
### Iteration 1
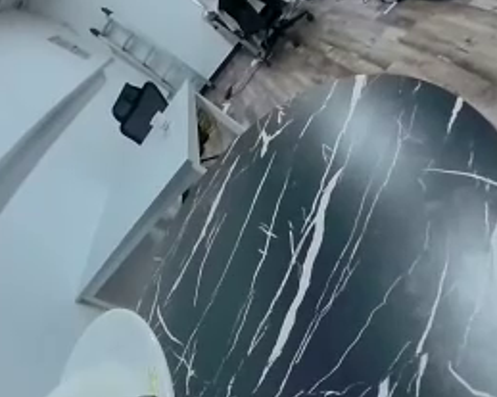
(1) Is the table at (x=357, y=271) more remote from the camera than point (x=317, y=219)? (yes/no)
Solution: no
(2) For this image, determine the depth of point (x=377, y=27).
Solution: 182.8 centimeters

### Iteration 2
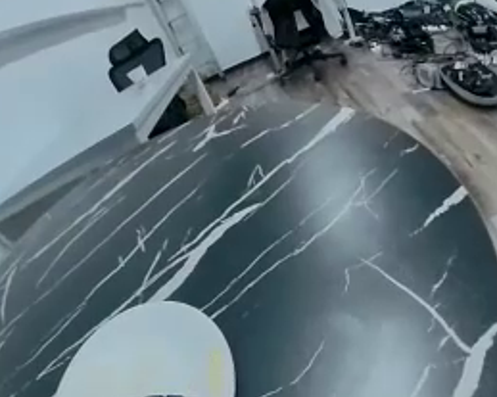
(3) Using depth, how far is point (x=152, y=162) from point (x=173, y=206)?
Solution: 19.6 centimeters
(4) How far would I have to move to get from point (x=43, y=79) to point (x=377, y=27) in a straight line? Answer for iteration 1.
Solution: 270.6 centimeters
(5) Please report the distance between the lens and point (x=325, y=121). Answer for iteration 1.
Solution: 51.3 centimeters
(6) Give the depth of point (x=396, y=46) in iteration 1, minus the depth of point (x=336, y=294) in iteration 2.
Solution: 140.9 centimeters
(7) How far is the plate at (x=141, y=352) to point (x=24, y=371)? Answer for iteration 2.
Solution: 16.4 centimeters
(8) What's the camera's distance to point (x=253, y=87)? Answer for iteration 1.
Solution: 291.7 centimeters
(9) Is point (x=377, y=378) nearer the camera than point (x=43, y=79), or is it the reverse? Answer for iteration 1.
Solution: point (x=377, y=378)
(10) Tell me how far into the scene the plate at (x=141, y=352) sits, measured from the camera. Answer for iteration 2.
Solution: 19.0 centimeters
